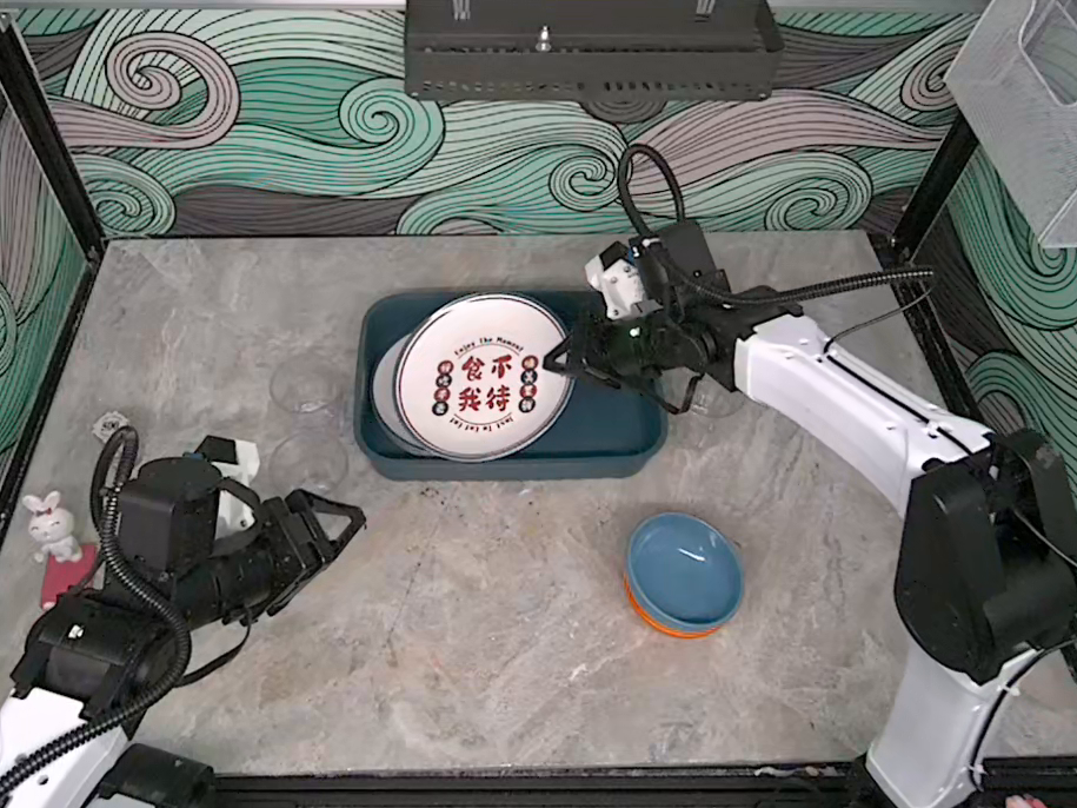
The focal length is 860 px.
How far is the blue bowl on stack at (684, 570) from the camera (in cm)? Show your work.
Edges: (627, 542), (740, 598)
Physical span ≈ 12.0 cm
Span in the image = √((740 − 627)² + (598 − 542)²) = 126 px
Depth = focal length × physical span ÷ span in the image = 860 × 12.0 ÷ 126 = 81.9 cm
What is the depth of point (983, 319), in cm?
112.3
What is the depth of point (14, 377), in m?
1.080
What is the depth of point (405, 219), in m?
1.270
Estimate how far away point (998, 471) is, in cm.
52.7
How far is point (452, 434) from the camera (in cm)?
88.6
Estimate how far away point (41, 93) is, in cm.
109.7
